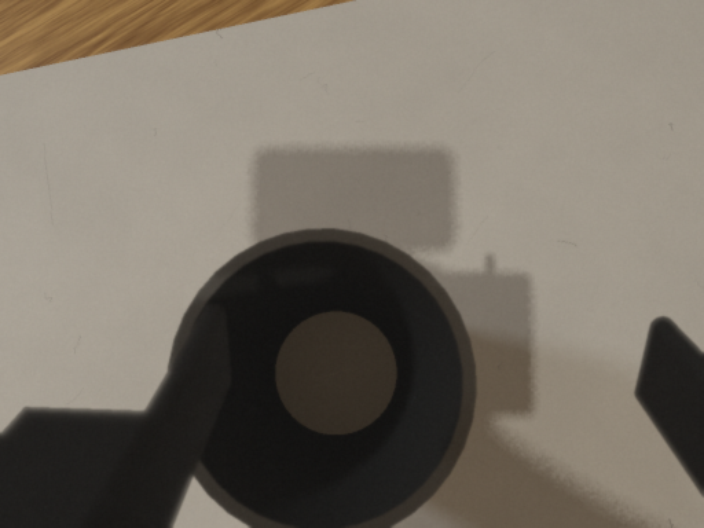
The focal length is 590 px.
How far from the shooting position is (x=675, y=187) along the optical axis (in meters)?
0.218

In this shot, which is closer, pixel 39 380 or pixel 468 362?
pixel 468 362

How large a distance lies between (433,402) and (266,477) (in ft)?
0.151

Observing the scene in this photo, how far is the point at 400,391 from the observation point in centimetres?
19.4

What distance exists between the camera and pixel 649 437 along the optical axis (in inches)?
8.03

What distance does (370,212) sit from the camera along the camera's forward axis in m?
0.218

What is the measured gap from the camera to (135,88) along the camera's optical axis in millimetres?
228

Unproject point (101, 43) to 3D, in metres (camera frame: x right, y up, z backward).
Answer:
(-0.098, 0.086, -0.231)

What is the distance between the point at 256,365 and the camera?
18.5 cm

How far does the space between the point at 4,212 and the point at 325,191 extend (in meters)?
0.120

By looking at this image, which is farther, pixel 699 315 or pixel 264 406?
pixel 699 315

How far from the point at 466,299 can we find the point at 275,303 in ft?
0.246

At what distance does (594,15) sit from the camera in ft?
0.751

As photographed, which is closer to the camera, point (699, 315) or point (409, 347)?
point (409, 347)

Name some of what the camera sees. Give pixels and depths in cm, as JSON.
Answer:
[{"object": "cup", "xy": [333, 382], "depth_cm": 20.5}]

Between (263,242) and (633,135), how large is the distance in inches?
6.19

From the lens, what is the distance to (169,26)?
0.232 meters

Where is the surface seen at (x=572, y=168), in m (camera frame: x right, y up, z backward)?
(0.082, 0.035, -0.220)
